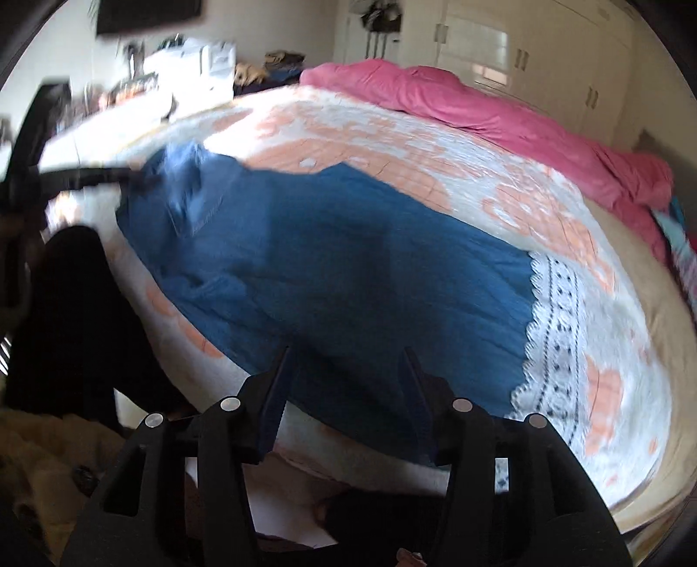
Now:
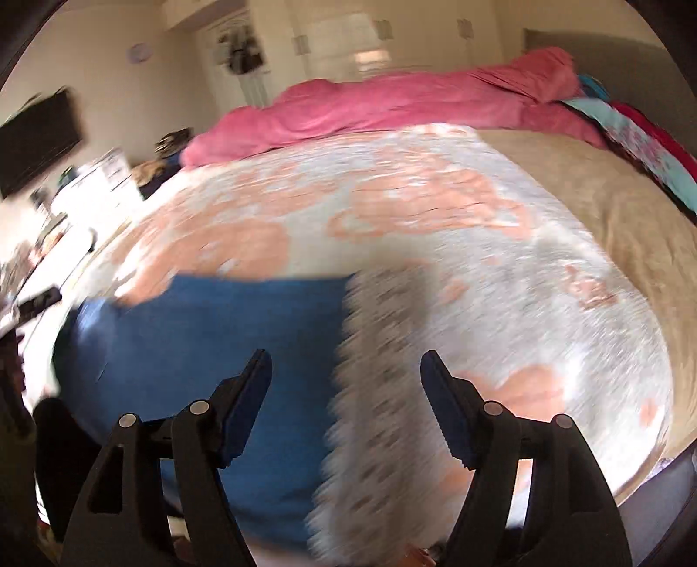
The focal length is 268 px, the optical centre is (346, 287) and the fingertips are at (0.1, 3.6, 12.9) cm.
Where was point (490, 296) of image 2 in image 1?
[596, 315]
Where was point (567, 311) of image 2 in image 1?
[629, 351]
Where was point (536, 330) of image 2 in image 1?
[617, 351]
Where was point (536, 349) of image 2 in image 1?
[618, 362]
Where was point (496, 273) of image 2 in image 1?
[597, 304]
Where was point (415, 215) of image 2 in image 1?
[545, 234]
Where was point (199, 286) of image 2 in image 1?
[370, 187]
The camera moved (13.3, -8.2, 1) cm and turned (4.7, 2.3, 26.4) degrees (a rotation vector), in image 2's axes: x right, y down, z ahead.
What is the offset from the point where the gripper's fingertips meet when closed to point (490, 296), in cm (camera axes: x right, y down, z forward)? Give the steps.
Match in image 1: (596, 315)
Lens distortion: too large to triangulate
Depth by eye ≈ 19.3 cm
Right of the camera ≈ 11.5 cm
Down from the camera ≈ 0.7 cm
From the fingertips = (right, down, depth) - fingertips = (11.5, 0.7, 19.3) - (0.1, 3.6, 12.9) = (11.4, -2.9, 6.4) cm
Between the fingers? no
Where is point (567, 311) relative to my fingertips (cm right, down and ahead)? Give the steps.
Match in image 1: (629, 351)
Lens distortion: too large to triangulate
Depth by eye ≈ 16.2 cm
Right of the camera ≈ 18.0 cm
Down from the camera ≈ 2.0 cm
From the fingertips = (right, down, depth) - fingertips = (18.0, 2.0, 16.2) - (0.1, 3.6, 12.9) = (17.9, -1.6, 3.3) cm
Between the fingers? no
